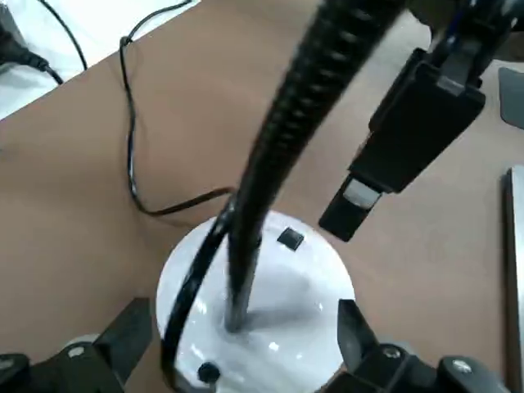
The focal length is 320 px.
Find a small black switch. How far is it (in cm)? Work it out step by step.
Position in the image: (290, 237)
Edges: (282, 233), (300, 244)
Apparent span = √((300 − 282)² + (244 − 233)²) = 21 px
Actual span ≈ 1.7 cm
Distance = focal length × actual span ÷ apparent span = 320 × 1.7 ÷ 21 = 25.9 cm
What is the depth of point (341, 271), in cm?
24.7
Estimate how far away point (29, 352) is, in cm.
19.1
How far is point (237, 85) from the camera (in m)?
0.382
